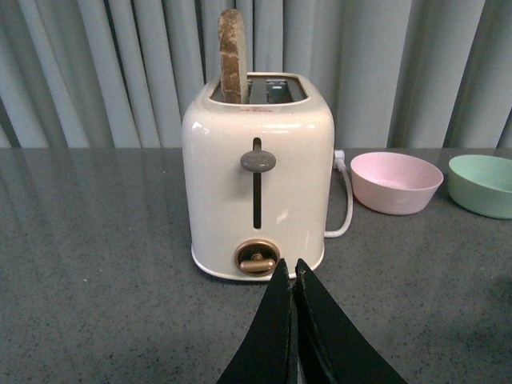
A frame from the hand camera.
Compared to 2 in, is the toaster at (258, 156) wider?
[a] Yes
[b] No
[a]
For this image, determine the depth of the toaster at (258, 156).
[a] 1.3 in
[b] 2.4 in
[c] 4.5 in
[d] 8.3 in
[d]
